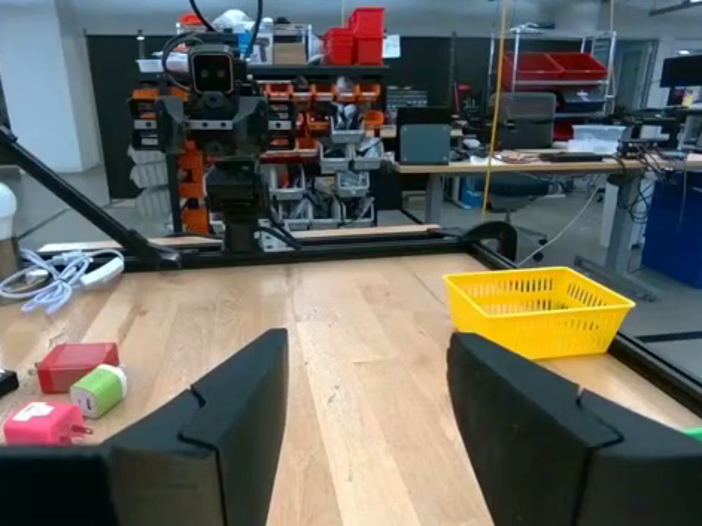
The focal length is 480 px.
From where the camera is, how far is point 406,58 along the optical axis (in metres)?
4.245

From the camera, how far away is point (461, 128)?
113.72 inches

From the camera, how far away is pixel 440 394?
0.420 meters

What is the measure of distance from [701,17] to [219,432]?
6.284 metres

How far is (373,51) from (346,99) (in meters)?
0.236

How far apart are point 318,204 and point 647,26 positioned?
4.301 m

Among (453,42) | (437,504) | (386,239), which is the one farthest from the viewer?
(453,42)

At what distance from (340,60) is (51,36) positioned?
3.530 meters

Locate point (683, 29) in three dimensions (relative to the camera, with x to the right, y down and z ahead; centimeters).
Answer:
(320.0, -226.2, 481.9)

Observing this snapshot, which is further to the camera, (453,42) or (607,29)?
(607,29)

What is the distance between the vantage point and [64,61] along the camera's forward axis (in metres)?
4.261

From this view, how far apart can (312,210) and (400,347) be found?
6.487ft

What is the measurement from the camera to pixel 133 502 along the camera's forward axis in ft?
0.120

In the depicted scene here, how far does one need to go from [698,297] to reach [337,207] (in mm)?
2094

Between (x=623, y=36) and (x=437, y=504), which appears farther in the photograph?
(x=623, y=36)

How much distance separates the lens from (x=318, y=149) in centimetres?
234.6

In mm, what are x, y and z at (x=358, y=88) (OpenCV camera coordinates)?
(31, -810, 2238)

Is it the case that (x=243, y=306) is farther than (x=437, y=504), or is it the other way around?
(x=243, y=306)

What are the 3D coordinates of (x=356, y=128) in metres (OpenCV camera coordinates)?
(0.024, -0.635, 2.283)

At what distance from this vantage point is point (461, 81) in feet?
14.363

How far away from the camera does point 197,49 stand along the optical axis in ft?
1.676

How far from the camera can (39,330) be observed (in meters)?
0.514

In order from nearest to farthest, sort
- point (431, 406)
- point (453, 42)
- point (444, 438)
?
point (444, 438) → point (431, 406) → point (453, 42)
